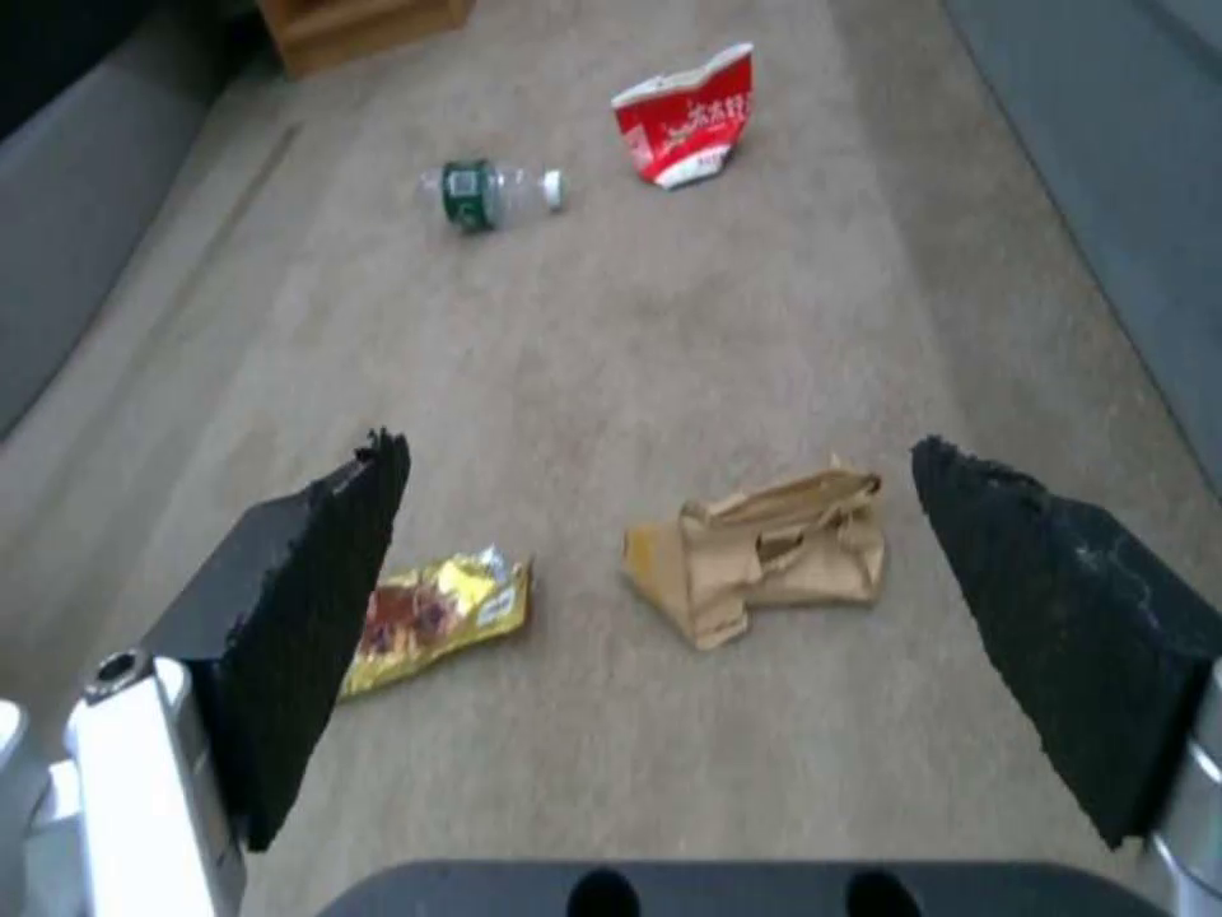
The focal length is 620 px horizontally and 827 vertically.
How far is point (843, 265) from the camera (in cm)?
59.3
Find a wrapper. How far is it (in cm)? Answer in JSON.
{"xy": [465, 600], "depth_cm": 47.9}
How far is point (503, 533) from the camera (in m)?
0.519
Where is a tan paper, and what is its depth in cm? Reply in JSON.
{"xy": [800, 543], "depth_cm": 41.7}
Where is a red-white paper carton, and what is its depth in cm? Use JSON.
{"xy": [681, 119], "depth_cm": 73.0}
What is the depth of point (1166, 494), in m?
0.400
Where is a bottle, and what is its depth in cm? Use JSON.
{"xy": [481, 195], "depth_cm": 75.7}
